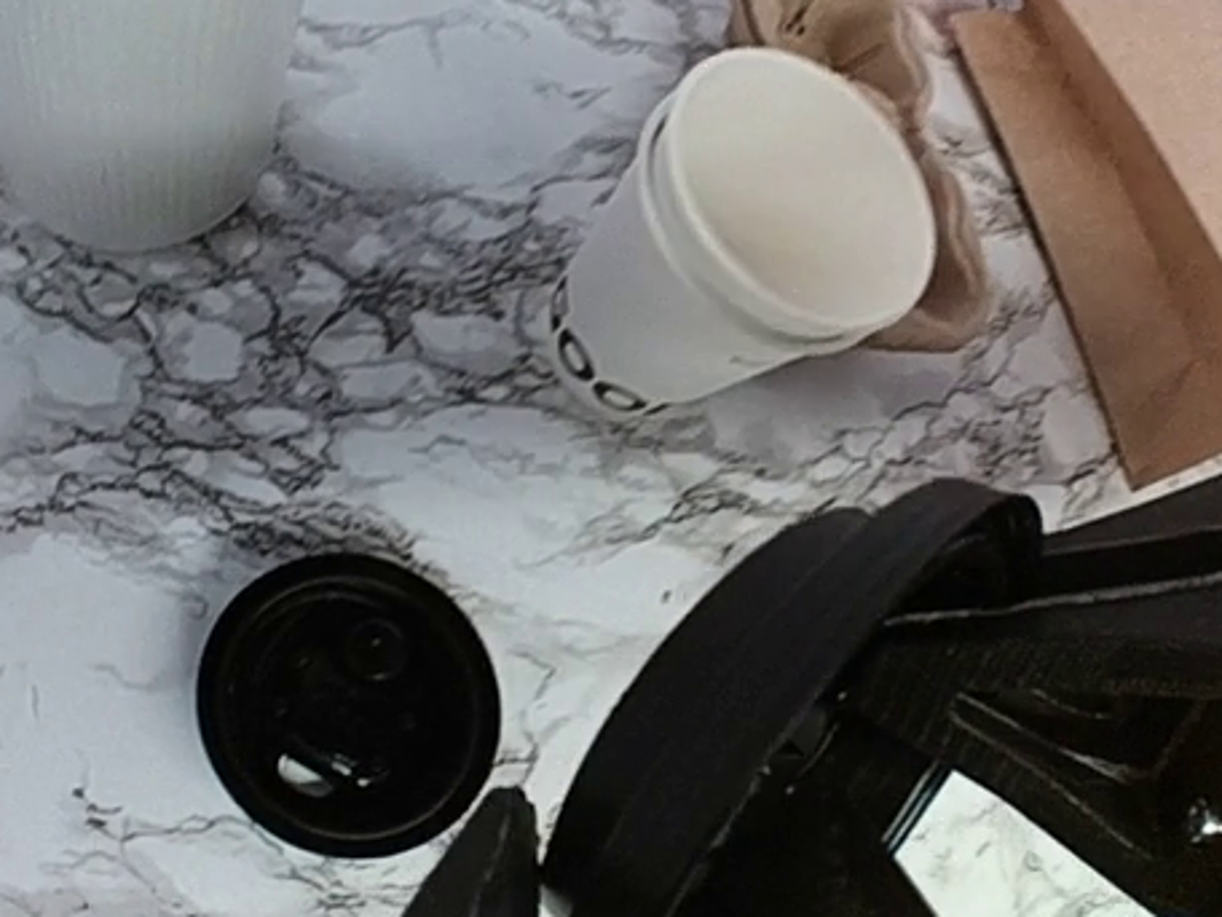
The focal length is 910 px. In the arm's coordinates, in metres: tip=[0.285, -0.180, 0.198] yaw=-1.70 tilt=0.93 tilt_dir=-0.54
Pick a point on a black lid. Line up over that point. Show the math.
Black lid: pixel (349, 698)
Going straight down, the gripper lands at: (668, 824)
Gap right in the picture: about -0.009 m
Gap up in the picture: about 0.014 m
Picture right, in the arm's axes = (cos(yaw), sin(yaw)) = (cos(-1.70), sin(-1.70)) = (-0.129, -0.992)
Picture up, in the arm's axes = (-sin(yaw), cos(yaw)) = (0.992, -0.129)
Move = gap right * picture right + gap up * picture up = -0.009 * (-0.129, -0.992) + 0.014 * (0.992, -0.129) = (0.015, 0.007) m
New position = tip + move = (0.285, -0.180) + (0.015, 0.007) = (0.300, -0.173) m
Length of the move = sqrt(0.015^2 + 0.007^2) = 0.017 m
Lined up to begin with (within 0.02 m)? 0.017 < 0.02, so yes
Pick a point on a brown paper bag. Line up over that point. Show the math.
Brown paper bag: pixel (1199, 239)
Going straight down, the gripper lands at: (668, 824)
Gap right in the picture: about 0.372 m
Gap up in the picture: about 0.224 m
Picture right, in the arm's axes = (cos(yaw), sin(yaw)) = (cos(-1.70), sin(-1.70)) = (-0.129, -0.992)
Picture up, in the arm's axes = (-sin(yaw), cos(yaw)) = (0.992, -0.129)
Move = gap right * picture right + gap up * picture up = 0.372 * (-0.129, -0.992) + 0.224 * (0.992, -0.129) = (0.174, -0.398) m
New position = tip + move = (0.285, -0.180) + (0.174, -0.398) = (0.459, -0.578) m
Length of the move = sqrt(0.174^2 + (-0.398)^2) = 0.434 m
Lined up to begin with (within 0.02 m)? 0.434 >= 0.02, so no
